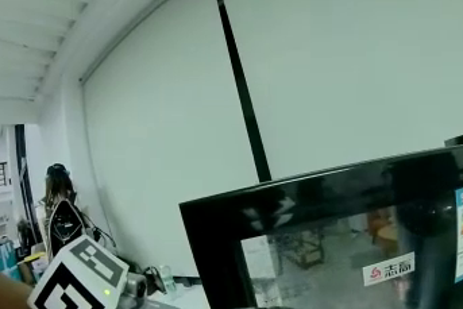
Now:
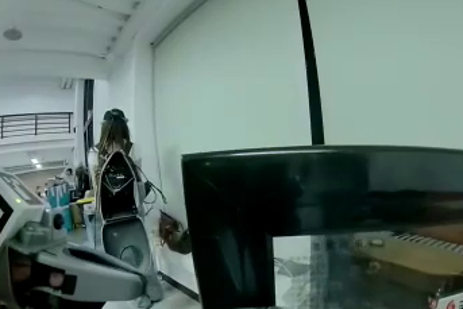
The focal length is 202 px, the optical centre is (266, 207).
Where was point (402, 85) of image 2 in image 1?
[331, 90]
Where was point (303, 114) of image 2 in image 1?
[239, 130]
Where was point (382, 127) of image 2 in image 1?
[318, 133]
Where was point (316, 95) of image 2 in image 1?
[251, 112]
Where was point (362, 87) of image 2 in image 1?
[293, 98]
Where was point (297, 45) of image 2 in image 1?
[226, 65]
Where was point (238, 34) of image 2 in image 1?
[166, 61]
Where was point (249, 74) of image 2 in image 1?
[181, 100]
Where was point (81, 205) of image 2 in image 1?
[30, 263]
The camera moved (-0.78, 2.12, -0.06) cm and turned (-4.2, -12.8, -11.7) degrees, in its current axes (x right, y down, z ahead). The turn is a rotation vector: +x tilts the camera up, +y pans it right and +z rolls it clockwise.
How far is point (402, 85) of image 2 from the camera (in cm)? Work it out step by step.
Same point in image 1: (331, 90)
Lens distortion: too large to triangulate
Depth by eye ≈ 69.0 cm
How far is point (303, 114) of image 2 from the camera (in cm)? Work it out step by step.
Same point in image 1: (239, 130)
Lens distortion: too large to triangulate
Depth by eye ≈ 96.2 cm
